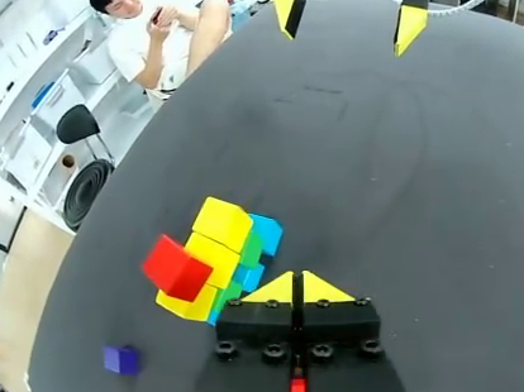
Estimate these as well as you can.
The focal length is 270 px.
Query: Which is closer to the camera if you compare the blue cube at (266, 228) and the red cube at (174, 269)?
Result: The red cube is nearer the lens.
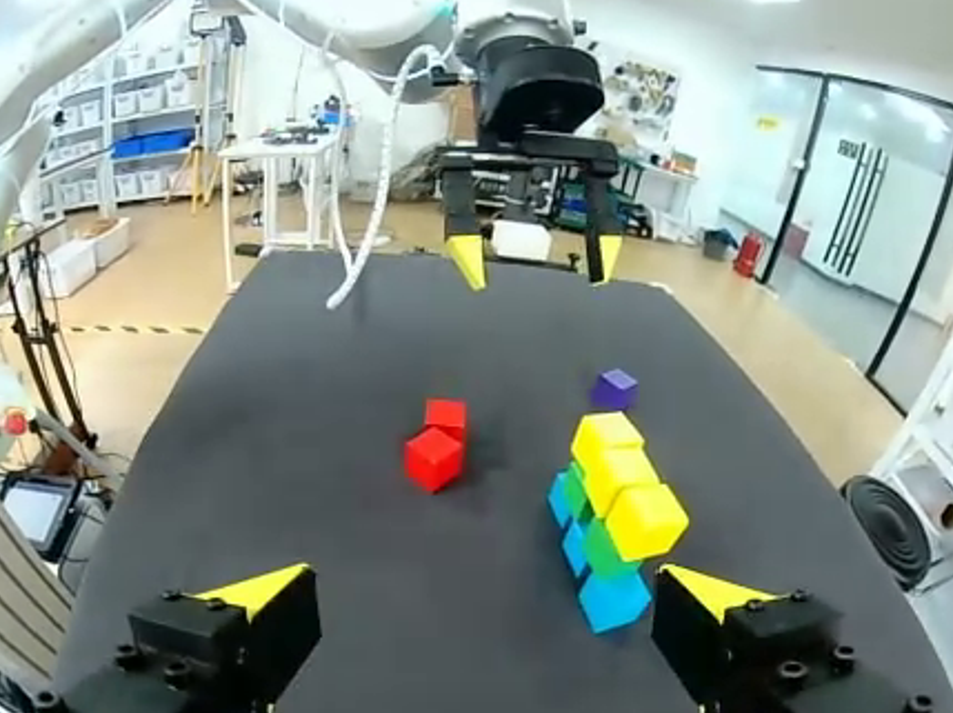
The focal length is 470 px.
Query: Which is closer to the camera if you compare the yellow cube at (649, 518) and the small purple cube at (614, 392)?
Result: The yellow cube is nearer the lens.
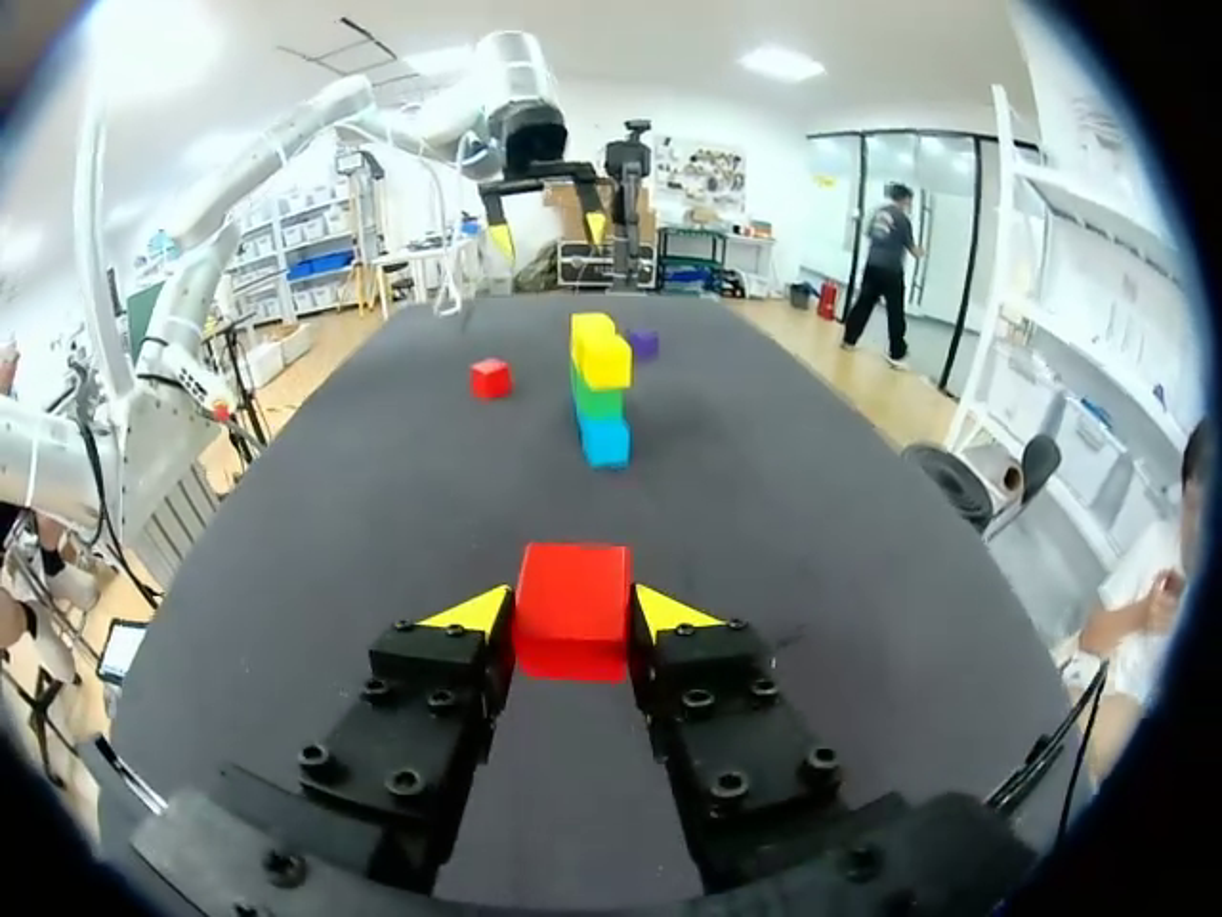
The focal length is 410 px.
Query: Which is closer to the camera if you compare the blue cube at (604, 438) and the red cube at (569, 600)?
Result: The red cube is nearer the lens.
